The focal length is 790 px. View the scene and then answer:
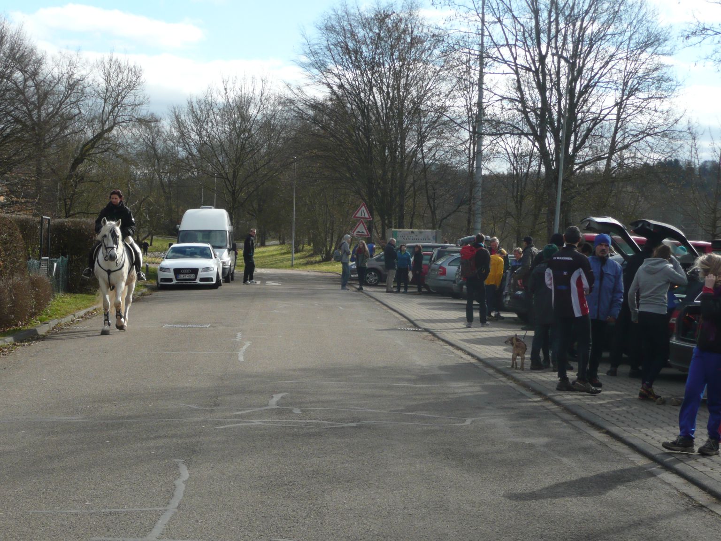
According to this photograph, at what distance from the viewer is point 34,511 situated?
464 centimetres

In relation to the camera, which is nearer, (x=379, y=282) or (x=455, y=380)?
(x=455, y=380)

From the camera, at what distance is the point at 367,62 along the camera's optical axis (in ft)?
138

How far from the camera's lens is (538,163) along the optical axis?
128ft

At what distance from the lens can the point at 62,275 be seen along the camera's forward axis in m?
20.6

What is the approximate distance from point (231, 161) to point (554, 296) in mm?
47442

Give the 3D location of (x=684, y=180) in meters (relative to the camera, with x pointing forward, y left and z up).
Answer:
(31.98, -13.20, 3.68)

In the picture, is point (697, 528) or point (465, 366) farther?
point (465, 366)

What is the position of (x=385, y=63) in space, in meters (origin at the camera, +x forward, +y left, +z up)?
(41.81, -1.31, 11.01)

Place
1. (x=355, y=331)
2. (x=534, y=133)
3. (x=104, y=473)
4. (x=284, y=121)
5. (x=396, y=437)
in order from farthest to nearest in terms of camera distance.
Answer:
(x=284, y=121) → (x=534, y=133) → (x=355, y=331) → (x=396, y=437) → (x=104, y=473)

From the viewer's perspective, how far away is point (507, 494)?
17.4ft

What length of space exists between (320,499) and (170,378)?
4.89m

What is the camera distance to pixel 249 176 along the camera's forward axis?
54.8 meters

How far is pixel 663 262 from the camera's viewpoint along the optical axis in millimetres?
9305

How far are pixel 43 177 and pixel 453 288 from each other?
1615 centimetres

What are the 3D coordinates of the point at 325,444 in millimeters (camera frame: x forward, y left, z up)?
(6473, 288, -1437)

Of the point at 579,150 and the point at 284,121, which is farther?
the point at 284,121

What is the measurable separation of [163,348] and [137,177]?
161 feet

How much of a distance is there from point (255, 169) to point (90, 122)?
15.1m

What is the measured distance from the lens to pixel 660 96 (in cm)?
2886

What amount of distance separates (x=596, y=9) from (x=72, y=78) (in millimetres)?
22818

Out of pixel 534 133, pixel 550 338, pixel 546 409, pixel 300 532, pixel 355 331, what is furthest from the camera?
pixel 534 133

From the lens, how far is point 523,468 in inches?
236
